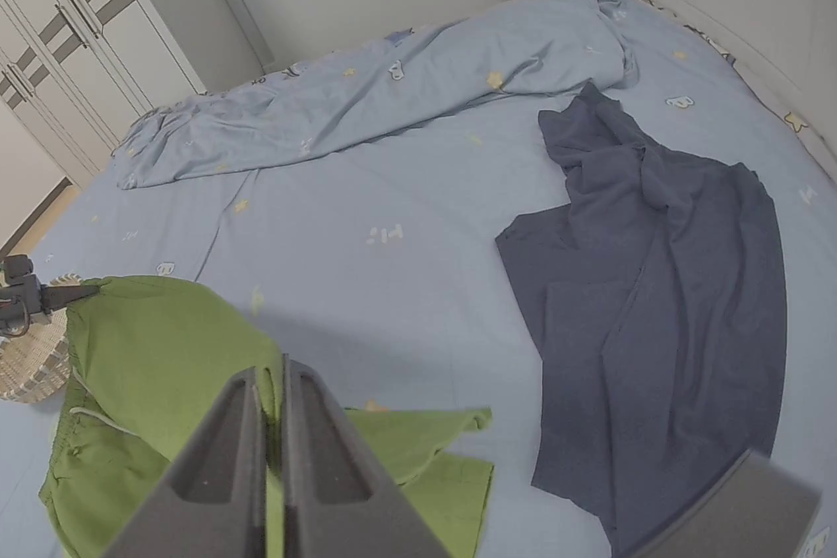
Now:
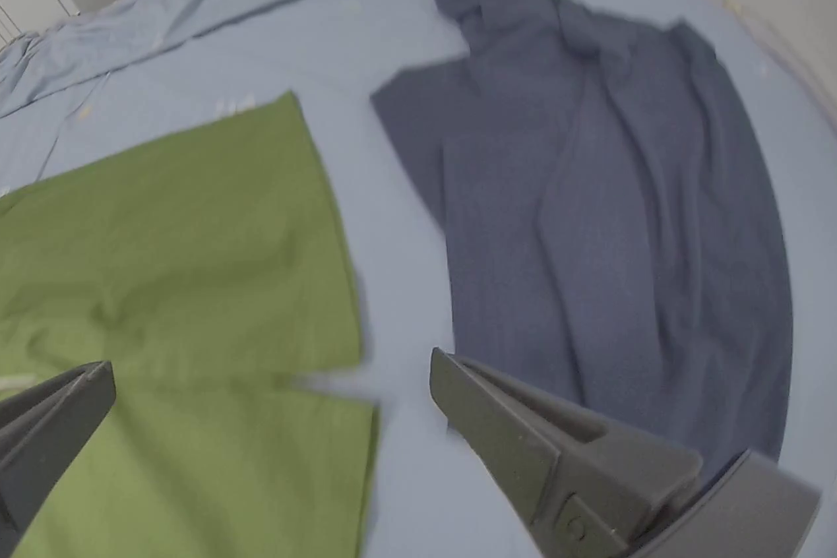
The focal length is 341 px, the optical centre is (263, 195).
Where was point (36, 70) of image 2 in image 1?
[179, 151]
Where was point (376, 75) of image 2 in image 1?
[499, 220]
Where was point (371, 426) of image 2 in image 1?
[489, 477]
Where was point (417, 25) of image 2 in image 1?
[529, 168]
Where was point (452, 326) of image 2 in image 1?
[540, 420]
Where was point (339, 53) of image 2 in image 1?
[467, 192]
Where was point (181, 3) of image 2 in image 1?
[322, 117]
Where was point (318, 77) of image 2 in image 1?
[452, 214]
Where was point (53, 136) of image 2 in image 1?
[209, 223]
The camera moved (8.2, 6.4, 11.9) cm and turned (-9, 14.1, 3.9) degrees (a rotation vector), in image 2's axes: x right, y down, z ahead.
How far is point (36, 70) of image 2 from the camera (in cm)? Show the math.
Same point in image 1: (179, 151)
Lens distortion: too large to triangulate
Estimated depth: about 70.8 cm
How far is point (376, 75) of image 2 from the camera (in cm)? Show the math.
Same point in image 1: (499, 220)
Lens distortion: too large to triangulate
Estimated depth: about 31.0 cm
